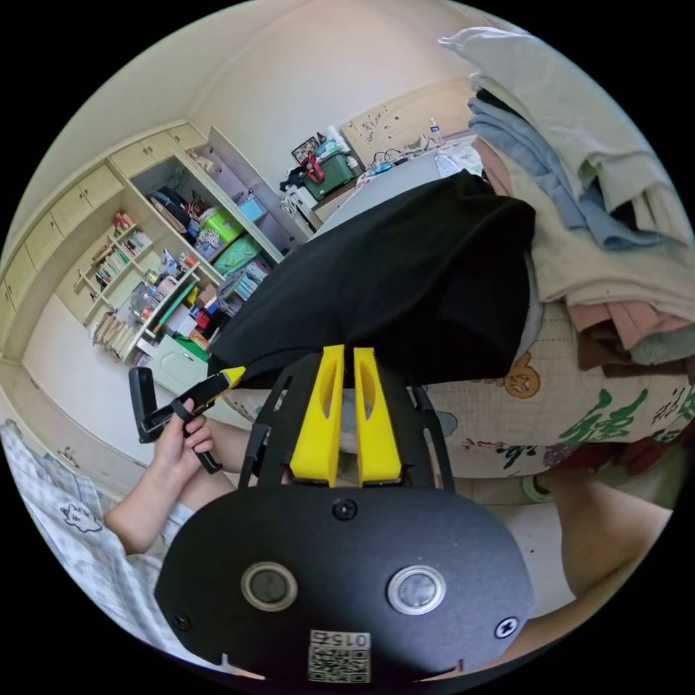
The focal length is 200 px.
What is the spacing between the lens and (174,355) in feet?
5.713

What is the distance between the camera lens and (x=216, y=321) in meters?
2.485

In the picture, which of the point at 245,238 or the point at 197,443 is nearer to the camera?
the point at 197,443

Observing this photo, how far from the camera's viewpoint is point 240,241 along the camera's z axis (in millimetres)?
2405

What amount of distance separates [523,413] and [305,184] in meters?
2.948

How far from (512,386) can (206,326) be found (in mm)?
3109

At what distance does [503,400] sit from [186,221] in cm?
323.5

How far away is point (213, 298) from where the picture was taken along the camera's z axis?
2.151 metres

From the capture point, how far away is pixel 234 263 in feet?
7.806

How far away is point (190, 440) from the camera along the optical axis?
0.271m

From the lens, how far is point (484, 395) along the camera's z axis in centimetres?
16.6

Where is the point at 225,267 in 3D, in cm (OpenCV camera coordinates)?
(-165.5, -118.9, 230.5)

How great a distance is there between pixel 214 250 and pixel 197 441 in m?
2.865

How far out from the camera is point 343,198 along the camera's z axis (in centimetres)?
183.2

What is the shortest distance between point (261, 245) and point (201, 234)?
863 millimetres

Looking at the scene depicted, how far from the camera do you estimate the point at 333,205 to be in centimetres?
192.3

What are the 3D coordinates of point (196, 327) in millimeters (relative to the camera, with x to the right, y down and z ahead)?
(-2045, -389, 2288)

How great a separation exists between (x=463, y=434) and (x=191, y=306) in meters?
3.147

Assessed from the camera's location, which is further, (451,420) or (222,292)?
(222,292)

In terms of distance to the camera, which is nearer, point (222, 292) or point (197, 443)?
point (197, 443)

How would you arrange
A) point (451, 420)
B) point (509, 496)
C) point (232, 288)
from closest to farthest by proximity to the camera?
point (451, 420) < point (509, 496) < point (232, 288)

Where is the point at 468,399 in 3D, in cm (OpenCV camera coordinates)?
(11.4, 4.0, 17.4)

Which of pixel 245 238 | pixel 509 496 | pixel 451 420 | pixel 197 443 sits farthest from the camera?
pixel 245 238
